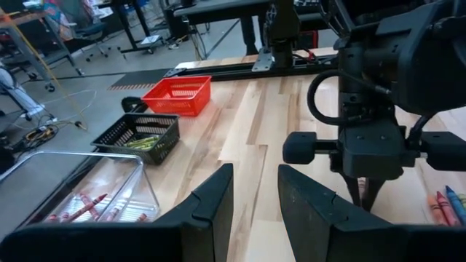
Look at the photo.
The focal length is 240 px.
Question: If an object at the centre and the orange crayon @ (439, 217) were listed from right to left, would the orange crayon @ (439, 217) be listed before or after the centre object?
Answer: before

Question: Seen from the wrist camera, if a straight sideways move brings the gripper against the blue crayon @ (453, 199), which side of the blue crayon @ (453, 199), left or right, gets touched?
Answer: left

